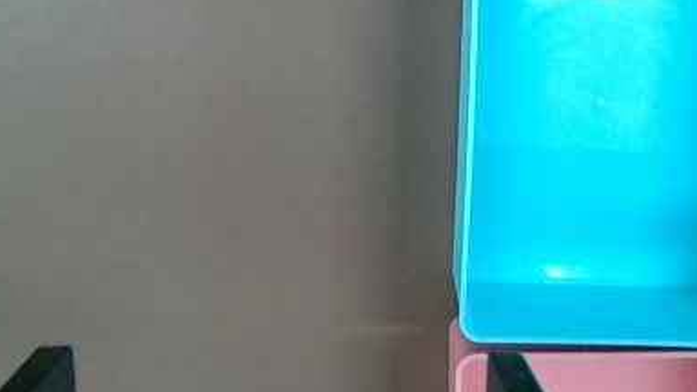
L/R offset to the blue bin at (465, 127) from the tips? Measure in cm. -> It's 11.0 cm right.
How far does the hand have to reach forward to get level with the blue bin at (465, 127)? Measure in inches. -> Around 13.6 in forward.
